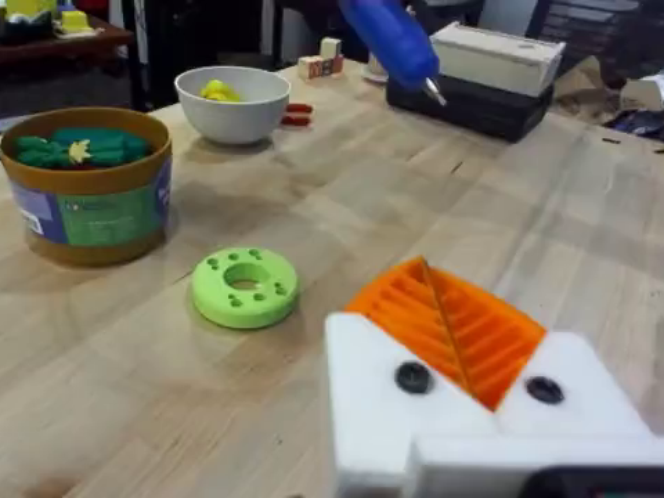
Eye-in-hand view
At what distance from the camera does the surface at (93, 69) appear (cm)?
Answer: About 350.1 cm.
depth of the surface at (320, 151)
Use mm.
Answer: 683 mm from the camera.
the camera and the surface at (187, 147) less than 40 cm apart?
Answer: No.
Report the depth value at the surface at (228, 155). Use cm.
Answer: Maybe 64.2 cm.
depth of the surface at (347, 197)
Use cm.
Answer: The camera is 58.7 cm from the surface at (347, 197).
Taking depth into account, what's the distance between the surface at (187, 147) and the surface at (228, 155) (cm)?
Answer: My estimate is 5.8 cm.
